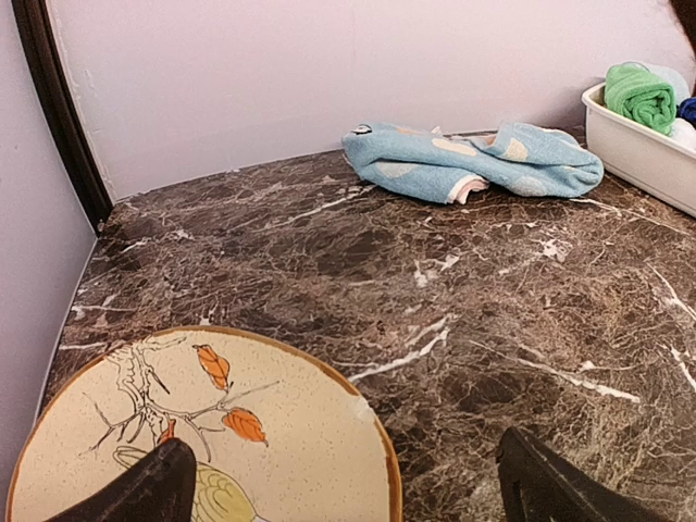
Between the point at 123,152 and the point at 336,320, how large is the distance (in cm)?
35.7

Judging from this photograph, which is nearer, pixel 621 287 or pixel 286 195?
pixel 621 287

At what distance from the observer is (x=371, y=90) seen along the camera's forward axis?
1.388 feet

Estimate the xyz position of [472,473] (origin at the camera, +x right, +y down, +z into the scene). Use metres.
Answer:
(0.064, 0.101, 0.151)

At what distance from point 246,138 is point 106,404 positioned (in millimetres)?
344

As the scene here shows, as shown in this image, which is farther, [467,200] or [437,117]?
[437,117]

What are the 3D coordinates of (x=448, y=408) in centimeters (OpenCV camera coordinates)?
(5.8, 7.7, 18.0)

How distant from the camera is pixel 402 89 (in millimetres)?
429

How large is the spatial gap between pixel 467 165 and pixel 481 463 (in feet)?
0.80

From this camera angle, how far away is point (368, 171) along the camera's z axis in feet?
1.10

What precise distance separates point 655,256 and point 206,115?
0.49 m

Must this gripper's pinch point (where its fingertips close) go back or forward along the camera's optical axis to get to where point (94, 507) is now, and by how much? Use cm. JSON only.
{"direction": "back", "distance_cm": 4.0}

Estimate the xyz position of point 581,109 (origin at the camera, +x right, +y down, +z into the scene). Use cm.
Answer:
(39.7, -25.1, 48.7)

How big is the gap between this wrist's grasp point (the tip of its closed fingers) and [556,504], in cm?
5.5

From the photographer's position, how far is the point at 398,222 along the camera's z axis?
31.0 cm

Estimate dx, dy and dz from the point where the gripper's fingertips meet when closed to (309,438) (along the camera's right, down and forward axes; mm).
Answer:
(-16, 28, 69)

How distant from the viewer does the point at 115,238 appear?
0.33 meters

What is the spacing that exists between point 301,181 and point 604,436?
1.117 ft

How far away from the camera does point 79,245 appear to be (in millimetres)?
370

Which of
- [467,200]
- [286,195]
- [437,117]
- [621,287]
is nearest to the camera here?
[621,287]

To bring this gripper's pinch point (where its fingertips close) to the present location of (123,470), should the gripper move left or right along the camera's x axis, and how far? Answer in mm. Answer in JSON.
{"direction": "left", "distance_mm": 113}

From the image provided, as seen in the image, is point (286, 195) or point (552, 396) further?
point (286, 195)

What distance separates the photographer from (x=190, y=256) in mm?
299

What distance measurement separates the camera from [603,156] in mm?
353

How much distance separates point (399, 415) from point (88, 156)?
17.54 inches

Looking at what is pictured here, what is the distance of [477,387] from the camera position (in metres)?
0.19

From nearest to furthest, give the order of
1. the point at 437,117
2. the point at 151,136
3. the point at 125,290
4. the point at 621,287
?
the point at 621,287
the point at 125,290
the point at 151,136
the point at 437,117
